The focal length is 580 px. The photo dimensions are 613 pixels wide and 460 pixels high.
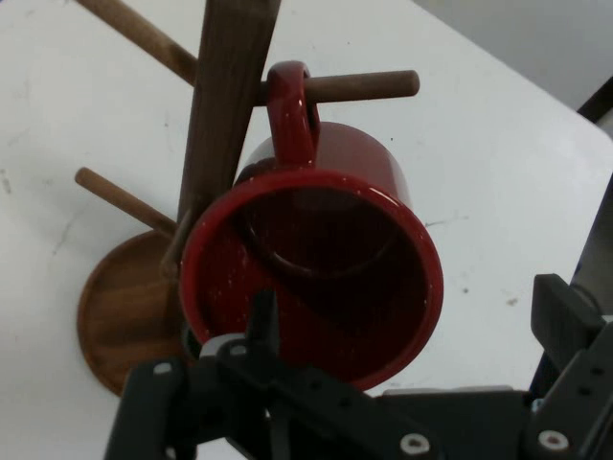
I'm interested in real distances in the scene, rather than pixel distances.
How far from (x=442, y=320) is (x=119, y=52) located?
15.20 inches

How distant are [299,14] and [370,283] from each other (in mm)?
452

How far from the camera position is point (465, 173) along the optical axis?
1.987ft

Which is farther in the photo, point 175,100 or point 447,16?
point 447,16

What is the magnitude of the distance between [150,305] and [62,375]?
2.90 inches

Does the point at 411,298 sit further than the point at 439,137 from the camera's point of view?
No

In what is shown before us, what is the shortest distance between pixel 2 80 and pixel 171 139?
5.79 inches

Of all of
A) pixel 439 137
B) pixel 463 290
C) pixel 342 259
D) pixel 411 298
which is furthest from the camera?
pixel 439 137

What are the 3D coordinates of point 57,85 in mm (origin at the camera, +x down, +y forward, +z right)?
(-125, 510, -217)

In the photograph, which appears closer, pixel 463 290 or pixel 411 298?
pixel 411 298

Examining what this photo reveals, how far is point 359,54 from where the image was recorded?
64.3cm

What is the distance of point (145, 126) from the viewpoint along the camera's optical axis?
51.6cm

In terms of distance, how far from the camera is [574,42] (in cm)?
97.9

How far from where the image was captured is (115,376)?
40.0cm

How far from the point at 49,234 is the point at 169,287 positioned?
11.3cm

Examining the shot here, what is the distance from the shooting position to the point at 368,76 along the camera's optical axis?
0.21 metres

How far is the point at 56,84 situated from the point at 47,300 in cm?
20.1

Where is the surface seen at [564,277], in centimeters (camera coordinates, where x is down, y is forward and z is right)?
(4.8, 57.8, 25.5)

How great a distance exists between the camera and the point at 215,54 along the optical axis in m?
0.20

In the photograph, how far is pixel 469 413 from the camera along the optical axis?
0.359ft

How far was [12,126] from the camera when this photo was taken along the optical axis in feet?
1.57

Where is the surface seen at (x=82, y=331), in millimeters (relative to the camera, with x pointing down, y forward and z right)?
(72, 411, -158)

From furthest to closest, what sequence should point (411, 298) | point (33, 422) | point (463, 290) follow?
point (463, 290), point (33, 422), point (411, 298)
